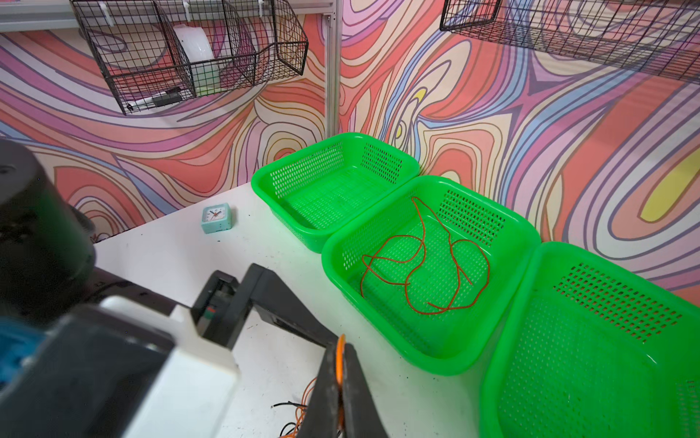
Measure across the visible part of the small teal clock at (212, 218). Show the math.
Actual size: about 6.9 cm
Edge pixels: (201, 221), (231, 215)
Size in the image = sqrt((231 - 201)^2 + (221 - 215)^2) = 31 px
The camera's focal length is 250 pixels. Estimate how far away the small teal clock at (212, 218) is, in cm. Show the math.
Depth = focal length * actual size / size in the image = 250 * 6.9 / 31 = 55.6 cm
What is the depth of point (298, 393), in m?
0.356
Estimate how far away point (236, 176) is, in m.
0.754
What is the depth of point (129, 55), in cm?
48.4
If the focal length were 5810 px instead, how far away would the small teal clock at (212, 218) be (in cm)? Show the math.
Depth = focal length * actual size / size in the image = 5810 * 6.9 / 31 = 1293.2 cm
